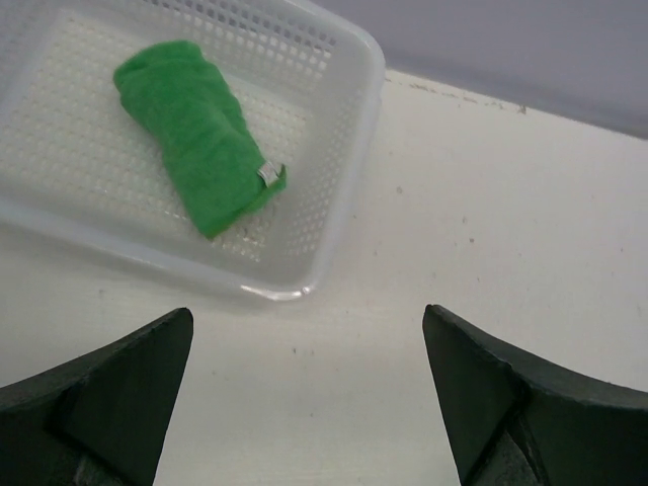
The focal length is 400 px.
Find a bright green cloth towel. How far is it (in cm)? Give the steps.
Location: (197, 137)
Opposite edges: (141, 50), (249, 211)
Span in pixels = √((249 - 141)² + (211 - 50)²) = 194 px
Physical span ≈ 16.4 cm
Distance from the camera = focal length × physical span / span in pixels = 400 × 16.4 / 194 = 33.8 cm
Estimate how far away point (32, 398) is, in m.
0.071
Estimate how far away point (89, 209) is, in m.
0.355
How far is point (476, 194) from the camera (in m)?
0.488
